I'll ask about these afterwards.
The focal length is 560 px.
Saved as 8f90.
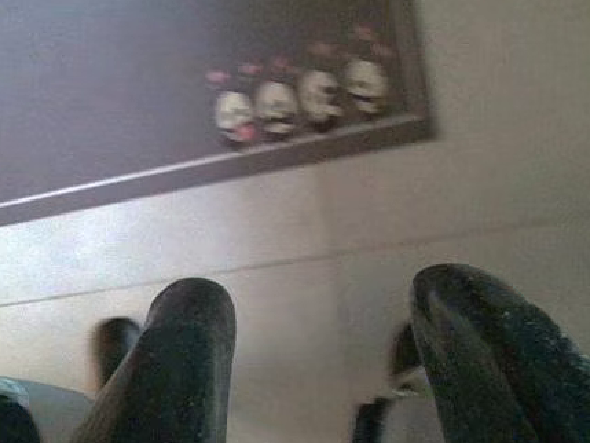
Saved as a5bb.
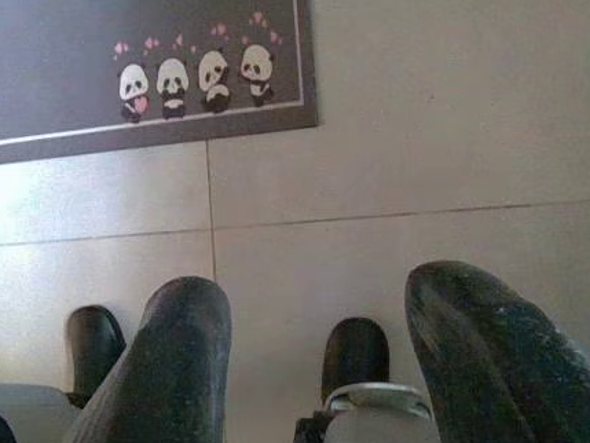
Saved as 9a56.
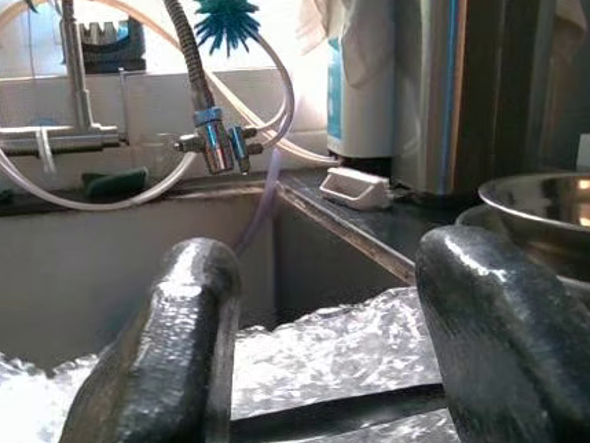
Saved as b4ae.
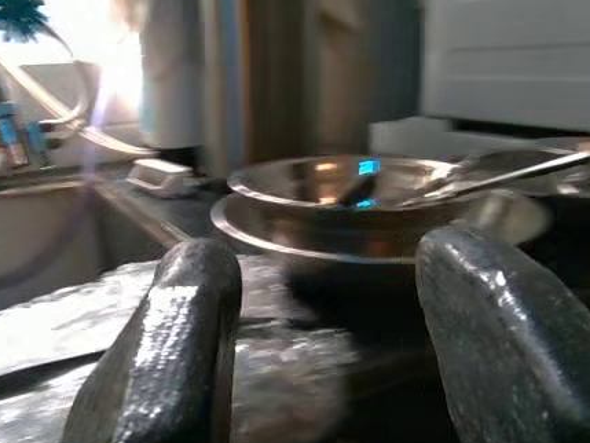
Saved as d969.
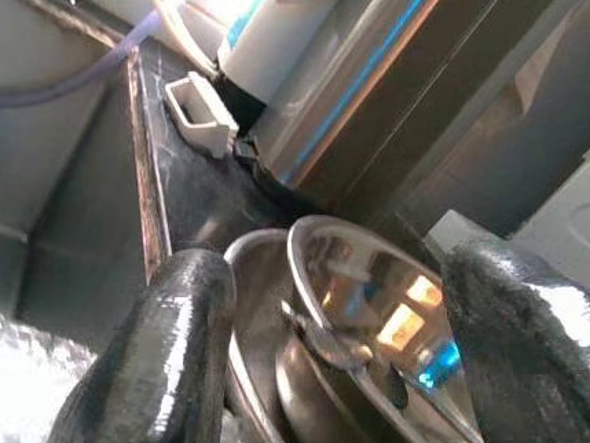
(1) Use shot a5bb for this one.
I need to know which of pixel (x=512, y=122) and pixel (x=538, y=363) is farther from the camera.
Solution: pixel (x=512, y=122)
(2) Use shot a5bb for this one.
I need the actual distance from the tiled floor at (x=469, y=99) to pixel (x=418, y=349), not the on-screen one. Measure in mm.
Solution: approximately 557 mm
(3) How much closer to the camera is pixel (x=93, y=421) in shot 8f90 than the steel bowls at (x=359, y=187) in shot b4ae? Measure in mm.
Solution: 286 mm
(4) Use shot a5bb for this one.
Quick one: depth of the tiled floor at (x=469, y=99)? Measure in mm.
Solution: approximately 614 mm
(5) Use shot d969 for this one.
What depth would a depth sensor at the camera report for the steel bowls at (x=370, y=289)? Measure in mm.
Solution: approximately 232 mm
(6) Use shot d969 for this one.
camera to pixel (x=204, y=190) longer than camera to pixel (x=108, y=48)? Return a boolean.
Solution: false
